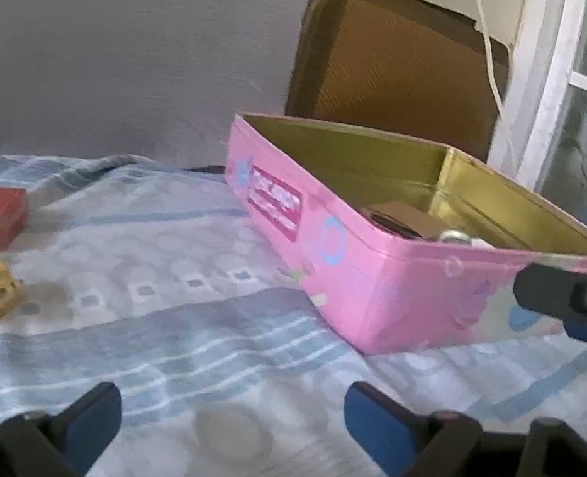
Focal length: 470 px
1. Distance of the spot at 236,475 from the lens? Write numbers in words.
Sixteen centimetres
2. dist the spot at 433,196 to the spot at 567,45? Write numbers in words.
Thirty-six centimetres
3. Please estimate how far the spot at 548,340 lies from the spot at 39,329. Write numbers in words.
Thirty-five centimetres
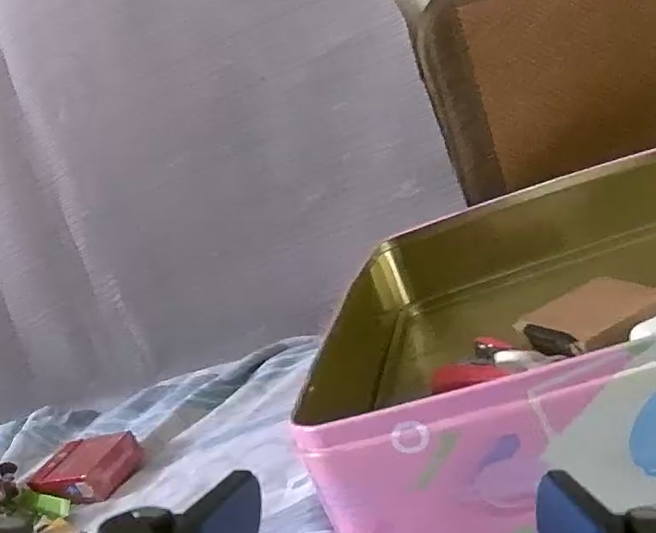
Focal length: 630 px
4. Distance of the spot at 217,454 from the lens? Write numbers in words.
Forty centimetres
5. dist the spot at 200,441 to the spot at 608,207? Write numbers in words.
Thirty-five centimetres
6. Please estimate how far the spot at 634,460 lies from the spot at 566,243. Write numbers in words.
Thirty centimetres
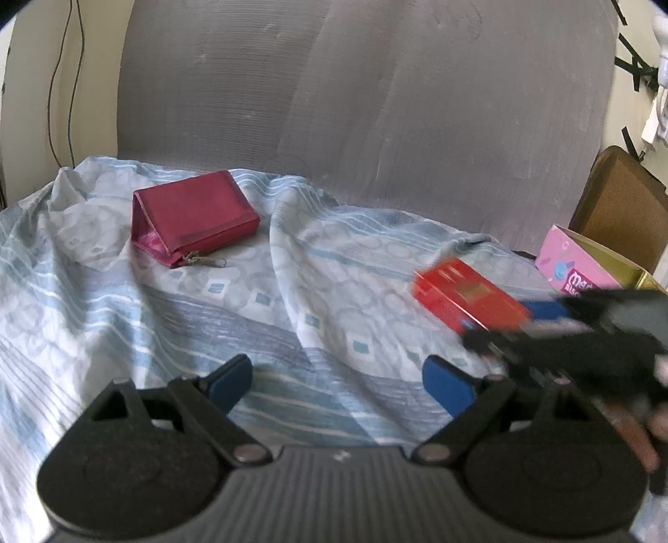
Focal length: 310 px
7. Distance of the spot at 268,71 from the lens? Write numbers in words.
Thirty-three centimetres
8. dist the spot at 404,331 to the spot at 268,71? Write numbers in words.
Thirty-seven centimetres
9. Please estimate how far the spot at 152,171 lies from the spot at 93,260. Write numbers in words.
Twenty-two centimetres
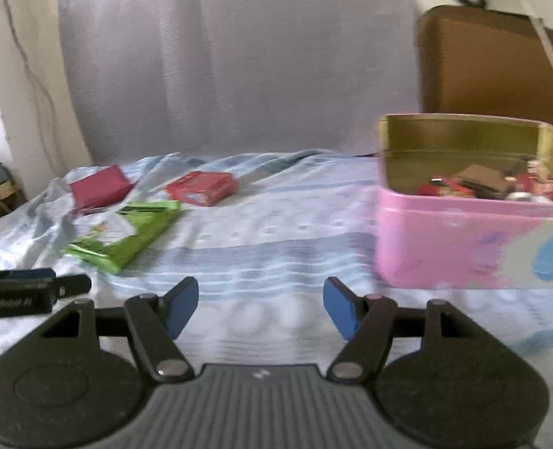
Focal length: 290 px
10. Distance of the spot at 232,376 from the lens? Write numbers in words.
Five centimetres
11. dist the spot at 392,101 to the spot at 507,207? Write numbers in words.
Thirty-five centimetres
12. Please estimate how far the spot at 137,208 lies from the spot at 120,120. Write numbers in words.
Thirty-eight centimetres
